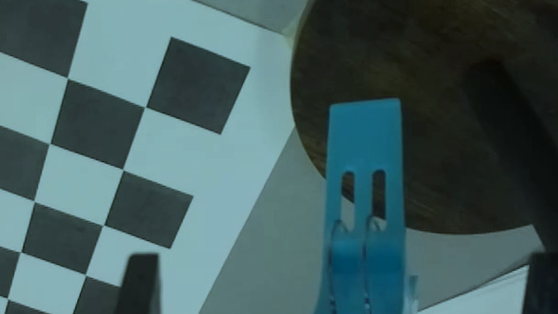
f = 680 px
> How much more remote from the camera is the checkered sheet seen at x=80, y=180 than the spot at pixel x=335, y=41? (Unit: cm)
The depth gap between the spot at pixel x=335, y=41 and the farther checkered sheet seen at x=80, y=180 is 5.4 centimetres.
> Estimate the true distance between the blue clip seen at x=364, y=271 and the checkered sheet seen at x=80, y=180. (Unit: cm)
The blue clip seen at x=364, y=271 and the checkered sheet seen at x=80, y=180 sit about 21.6 centimetres from each other.
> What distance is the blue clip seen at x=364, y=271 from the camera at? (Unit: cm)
Seen from the camera, the blue clip seen at x=364, y=271 lies at a depth of 18.2 centimetres.
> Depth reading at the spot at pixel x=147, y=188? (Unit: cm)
The spot at pixel x=147, y=188 has a depth from the camera of 35.6 centimetres.
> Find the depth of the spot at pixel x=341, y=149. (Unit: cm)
The range from the camera to the spot at pixel x=341, y=149 is 21.0 centimetres.
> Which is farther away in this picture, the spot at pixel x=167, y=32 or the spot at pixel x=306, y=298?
Comparing how far the spot at pixel x=167, y=32 and the spot at pixel x=306, y=298 are from the camera, the farther is the spot at pixel x=306, y=298.
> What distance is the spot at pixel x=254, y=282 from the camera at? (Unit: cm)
The z-distance from the camera to the spot at pixel x=254, y=282 is 38.8 centimetres.
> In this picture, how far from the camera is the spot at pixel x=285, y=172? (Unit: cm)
The depth of the spot at pixel x=285, y=172 is 34.9 centimetres.
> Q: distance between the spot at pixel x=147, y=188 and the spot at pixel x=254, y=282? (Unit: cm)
Going straight from the spot at pixel x=147, y=188 to the spot at pixel x=254, y=282 covers 8.5 centimetres.
